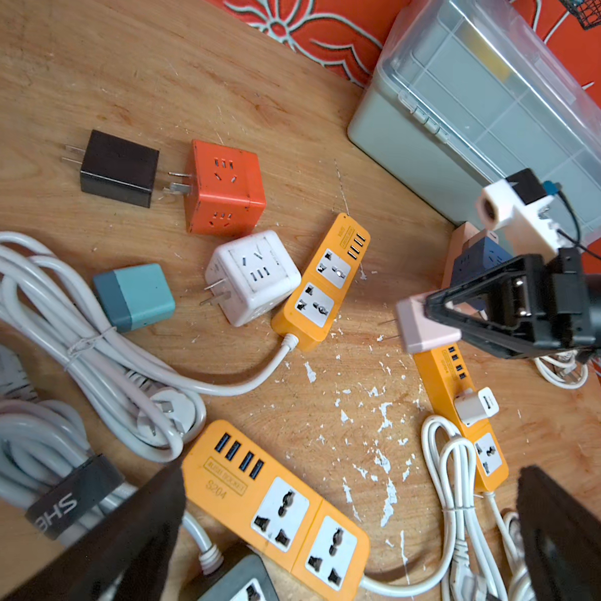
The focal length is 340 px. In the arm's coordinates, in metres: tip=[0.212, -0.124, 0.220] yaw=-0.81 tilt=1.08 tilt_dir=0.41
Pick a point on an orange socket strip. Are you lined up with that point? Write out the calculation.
Orange socket strip: pixel (239, 485)
Going straight down, the gripper lands at: (205, 487)
Gap right in the picture ≈ 0.023 m
Gap up in the picture ≈ 0.001 m
Picture right, in the arm's axes = (cos(yaw), sin(yaw)) = (cos(-0.81), sin(-0.81)) = (0.689, -0.724)
Picture up, in the arm's axes = (-sin(yaw), cos(yaw)) = (0.724, 0.689)
Move = gap right × picture right + gap up × picture up = 0.023 × (0.689, -0.724) + 0.001 × (0.724, 0.689) = (0.017, -0.016) m
Goal = tip + move = (0.212, -0.124) + (0.017, -0.016) = (0.229, -0.140) m
Length of the move = √(0.017² + (-0.016)²) = 0.023 m
Lined up (within 0.02 m)? 0.023 ≥ 0.02, so no
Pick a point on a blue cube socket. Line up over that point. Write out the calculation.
Blue cube socket: pixel (135, 295)
Going straight down, the gripper lands at: (205, 487)
Gap right in the picture ≈ -0.072 m
Gap up in the picture ≈ 0.118 m
Picture right, in the arm's axes = (cos(yaw), sin(yaw)) = (cos(-0.81), sin(-0.81)) = (0.689, -0.724)
Picture up, in the arm's axes = (-sin(yaw), cos(yaw)) = (0.724, 0.689)
Move = gap right × picture right + gap up × picture up = -0.072 × (0.689, -0.724) + 0.118 × (0.724, 0.689) = (0.036, 0.133) m
Goal = tip + move = (0.212, -0.124) + (0.036, 0.133) = (0.248, 0.009) m
Length of the move = √(0.036² + 0.133²) = 0.138 m
Already lined up (within 0.02 m)? 0.138 ≥ 0.02, so no
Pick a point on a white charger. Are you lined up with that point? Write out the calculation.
White charger: pixel (252, 276)
Going straight down, the gripper lands at: (205, 487)
Gap right in the picture ≈ 0.004 m
Gap up in the picture ≈ 0.142 m
Picture right, in the arm's axes = (cos(yaw), sin(yaw)) = (cos(-0.81), sin(-0.81)) = (0.689, -0.724)
Picture up, in the arm's axes = (-sin(yaw), cos(yaw)) = (0.724, 0.689)
Move = gap right × picture right + gap up × picture up = 0.004 × (0.689, -0.724) + 0.142 × (0.724, 0.689) = (0.106, 0.095) m
Goal = tip + move = (0.212, -0.124) + (0.106, 0.095) = (0.318, -0.029) m
Length of the move = √(0.106² + 0.095²) = 0.142 m
Lined up (within 0.02 m)? 0.142 ≥ 0.02, so no
